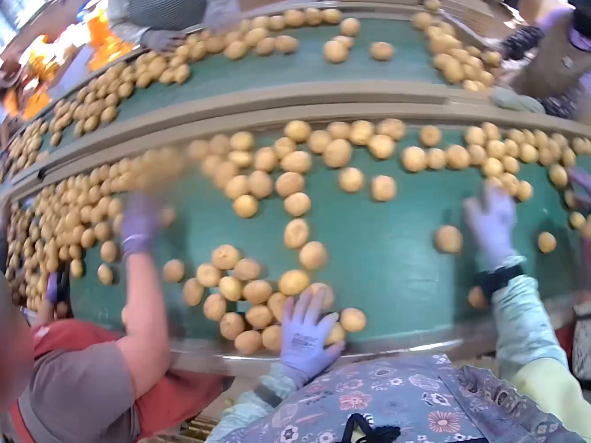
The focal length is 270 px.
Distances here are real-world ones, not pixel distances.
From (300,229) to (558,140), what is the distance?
868 mm

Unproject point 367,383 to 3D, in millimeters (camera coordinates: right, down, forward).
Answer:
(73, 180, 253)

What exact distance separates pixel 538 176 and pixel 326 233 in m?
0.628

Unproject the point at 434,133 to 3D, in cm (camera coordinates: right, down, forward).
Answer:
(32.8, -21.8, 56.9)

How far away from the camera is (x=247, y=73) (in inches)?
29.52

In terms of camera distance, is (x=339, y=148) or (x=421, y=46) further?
(x=421, y=46)

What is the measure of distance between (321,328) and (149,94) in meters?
0.945

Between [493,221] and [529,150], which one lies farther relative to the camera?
[529,150]

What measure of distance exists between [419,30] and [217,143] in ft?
2.457

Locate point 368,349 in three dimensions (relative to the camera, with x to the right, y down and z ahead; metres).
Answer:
(0.141, 0.264, 0.499)

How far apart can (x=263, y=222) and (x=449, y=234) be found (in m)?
0.412

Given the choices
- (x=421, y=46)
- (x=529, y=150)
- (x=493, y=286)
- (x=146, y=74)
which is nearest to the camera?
(x=493, y=286)

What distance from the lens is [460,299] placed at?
1.611 ft

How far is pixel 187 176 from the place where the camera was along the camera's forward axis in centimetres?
64.9

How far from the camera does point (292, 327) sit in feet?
1.540

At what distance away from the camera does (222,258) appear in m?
0.565

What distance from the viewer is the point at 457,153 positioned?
21.44 inches

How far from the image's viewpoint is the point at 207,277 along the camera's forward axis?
578mm

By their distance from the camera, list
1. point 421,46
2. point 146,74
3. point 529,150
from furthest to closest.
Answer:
point 146,74 → point 421,46 → point 529,150

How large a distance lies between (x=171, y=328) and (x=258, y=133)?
0.517 meters

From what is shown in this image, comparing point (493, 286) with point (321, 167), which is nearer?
point (493, 286)

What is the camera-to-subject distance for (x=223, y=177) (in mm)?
636

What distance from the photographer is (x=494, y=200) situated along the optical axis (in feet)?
1.399
